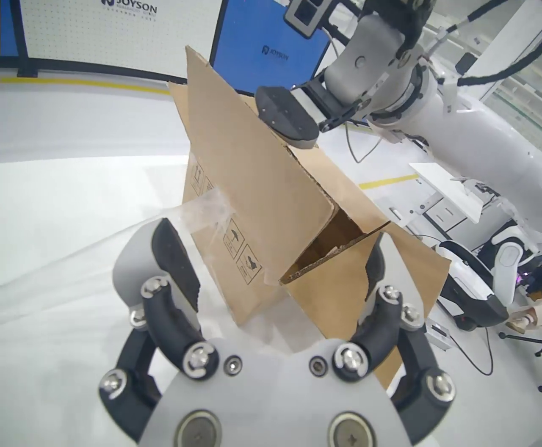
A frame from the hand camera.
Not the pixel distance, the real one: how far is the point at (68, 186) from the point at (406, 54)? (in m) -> 0.501 metres
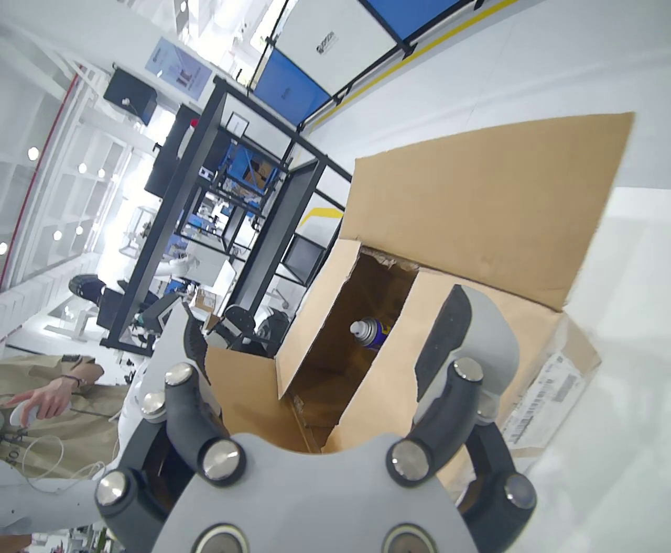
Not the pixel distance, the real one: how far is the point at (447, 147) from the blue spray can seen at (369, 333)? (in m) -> 0.233 metres
